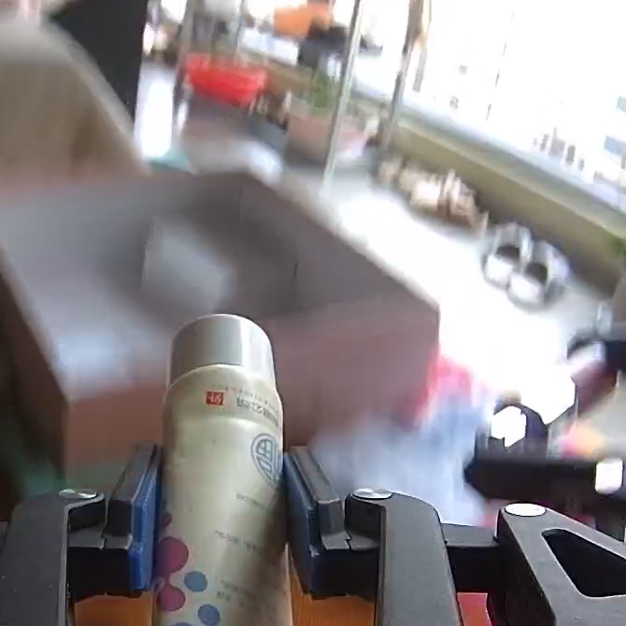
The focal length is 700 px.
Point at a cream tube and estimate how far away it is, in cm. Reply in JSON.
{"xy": [219, 552], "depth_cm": 11.7}
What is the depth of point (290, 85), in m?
2.597
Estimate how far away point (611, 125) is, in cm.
200.7
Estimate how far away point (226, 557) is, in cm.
11.7
